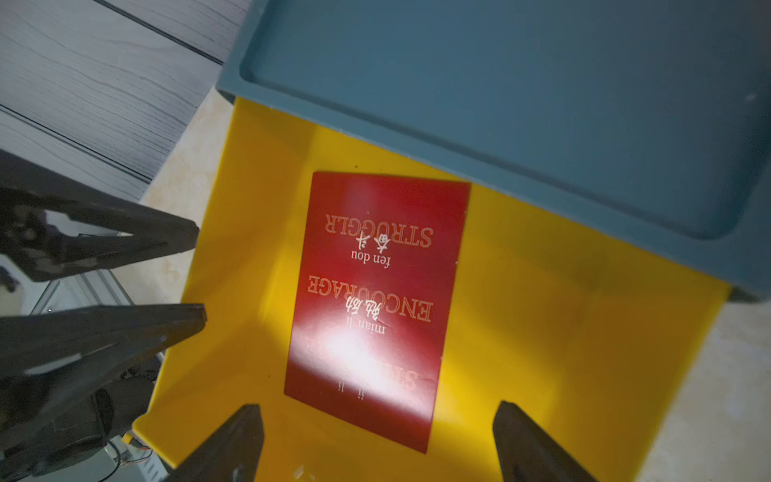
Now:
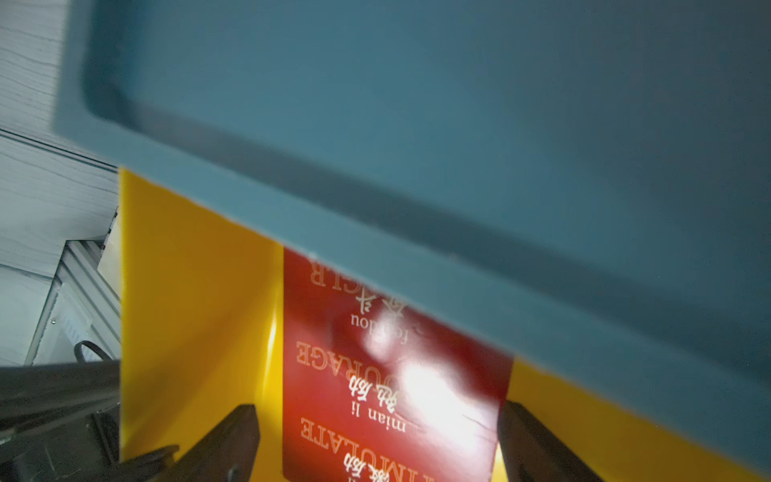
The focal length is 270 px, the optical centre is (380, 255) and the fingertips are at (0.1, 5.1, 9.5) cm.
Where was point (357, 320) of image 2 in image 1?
[356, 255]
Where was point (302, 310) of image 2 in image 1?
[316, 251]
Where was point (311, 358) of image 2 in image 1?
[319, 287]
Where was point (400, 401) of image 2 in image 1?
[382, 310]
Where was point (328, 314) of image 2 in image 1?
[335, 253]
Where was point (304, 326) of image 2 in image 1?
[316, 263]
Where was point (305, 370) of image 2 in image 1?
[313, 297]
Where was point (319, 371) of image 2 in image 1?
[323, 297]
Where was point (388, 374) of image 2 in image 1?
[375, 290]
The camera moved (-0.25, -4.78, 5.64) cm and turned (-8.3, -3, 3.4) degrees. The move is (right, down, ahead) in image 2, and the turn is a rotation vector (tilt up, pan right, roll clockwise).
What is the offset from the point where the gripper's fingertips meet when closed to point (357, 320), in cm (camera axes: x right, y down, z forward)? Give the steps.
In image 1: (356, 255)
Lens distortion: small
Corrected for the turn = (356, 255) rotated by (8.3, 3, -3.4) degrees = (369, 217)
Disparity in y = 217 - 320 = -103 px
Pixels from centre = 217 - 255 = -38 px
Depth = (focal length × move down - pixels from centre × move ahead) / disparity = (270 × (-4.78) - (-38) × 5.64) / (-103) = (-1290.6 - (-214.32)) / (-103) = -1076.28 / (-103) = 10.4 cm
Right of the camera = (x - centre x) × depth / focal length = (357 - 380) × 10.4 / 270 = -0.9 cm
Down from the camera = (y - centre y) × depth / focal length = (320 - 255) × 10.4 / 270 = 2.5 cm
From the fingertips = (right, down, depth) - fingertips = (-0.9, 2.5, 10.4) - (0.1, 5.1, 9.5) = (-1.0, -2.6, 0.9) cm
Would closing now pinch that exact spot? no
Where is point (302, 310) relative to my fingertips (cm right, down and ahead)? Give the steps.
In image 1: (316, 251)
Lens distortion: small
Corrected for the turn = (316, 251) rotated by (8.3, 3, -3.4) degrees = (329, 215)
Disparity in y = 215 - 310 = -95 px
Pixels from centre = 215 - 255 = -40 px
Depth = (focal length × move down - pixels from centre × move ahead) / disparity = (270 × (-4.78) - (-40) × 5.64) / (-95) = (-1290.6 - (-225.6)) / (-95) = -1065 / (-95) = 11.2 cm
Right of the camera ≈ -3.2 cm
Down from the camera ≈ 2.1 cm
From the fingertips = (right, down, depth) - fingertips = (-3.2, 2.1, 11.2) - (0.1, 5.1, 9.5) = (-3.3, -3.0, 1.7) cm
Would closing now pinch that exact spot? no
